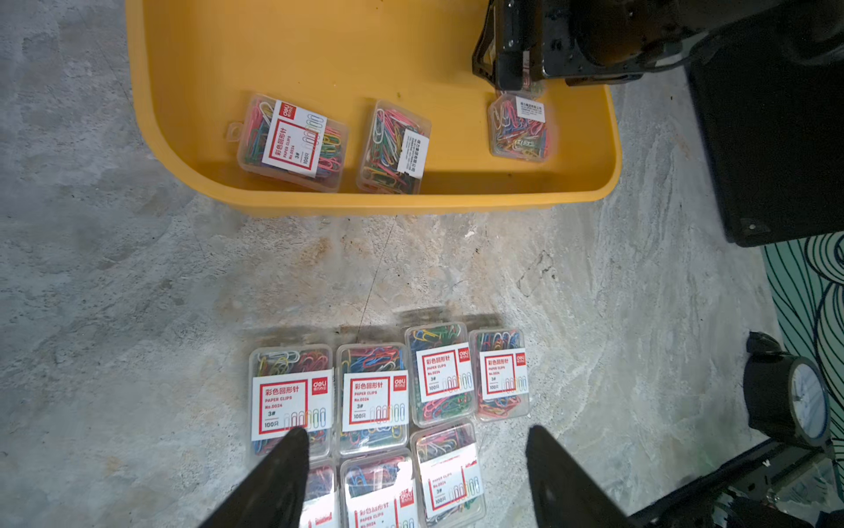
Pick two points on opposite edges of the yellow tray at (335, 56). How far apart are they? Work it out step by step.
Real size ~ 35.1 cm
Edges: (136, 108), (612, 108)
Size in pixels = 612 - 136 = 476 px
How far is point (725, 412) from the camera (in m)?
0.377
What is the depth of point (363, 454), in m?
0.209
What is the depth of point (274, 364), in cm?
19.2
